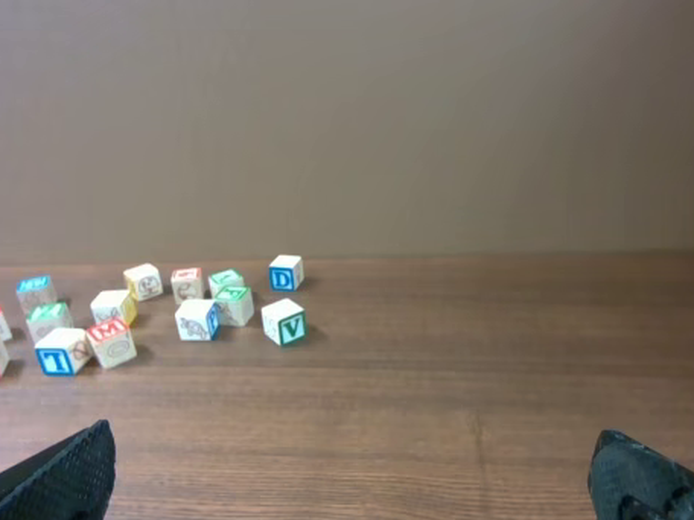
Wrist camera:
The blue-edged cube at column 64, row 351 would vanish from the frame earliest under a pan in which direction, right or left? Answer: right
Were this image turned on its side clockwise, would the blue-edged cube at column 64, row 351 be shown above or below the green-faced cube at column 285, row 318? Answer: above
